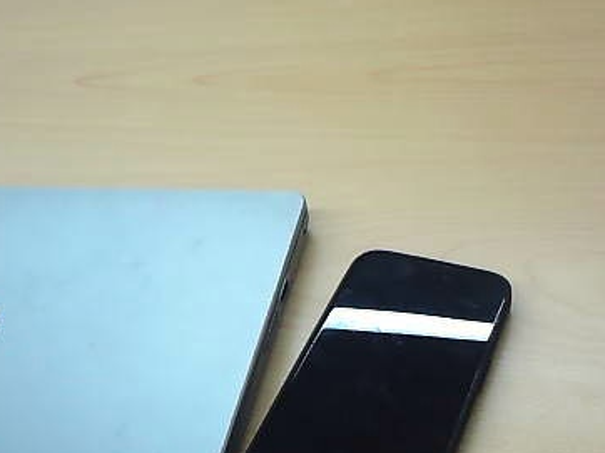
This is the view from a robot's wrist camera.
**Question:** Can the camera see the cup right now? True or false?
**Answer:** false

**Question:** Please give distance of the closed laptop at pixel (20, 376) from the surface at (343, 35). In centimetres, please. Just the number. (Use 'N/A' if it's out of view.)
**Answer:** 35.9

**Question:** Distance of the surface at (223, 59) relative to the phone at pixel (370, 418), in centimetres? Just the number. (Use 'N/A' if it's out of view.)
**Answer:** 36.1

